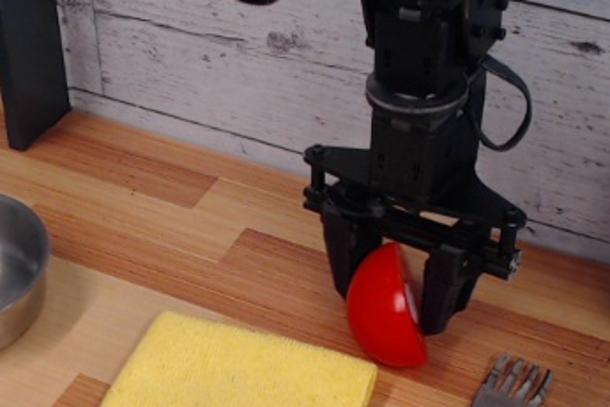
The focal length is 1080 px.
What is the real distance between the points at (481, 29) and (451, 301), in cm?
11.4
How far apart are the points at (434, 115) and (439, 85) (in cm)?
1.1
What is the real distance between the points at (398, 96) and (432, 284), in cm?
8.4
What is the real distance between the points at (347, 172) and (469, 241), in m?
0.06
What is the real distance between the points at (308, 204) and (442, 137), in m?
0.08
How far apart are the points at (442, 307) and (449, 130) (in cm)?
7.6
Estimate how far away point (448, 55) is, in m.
0.40
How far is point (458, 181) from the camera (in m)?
0.45
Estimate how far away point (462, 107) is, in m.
0.43
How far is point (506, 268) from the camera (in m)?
0.44
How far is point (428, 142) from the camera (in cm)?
42.2
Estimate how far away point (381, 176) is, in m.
0.45
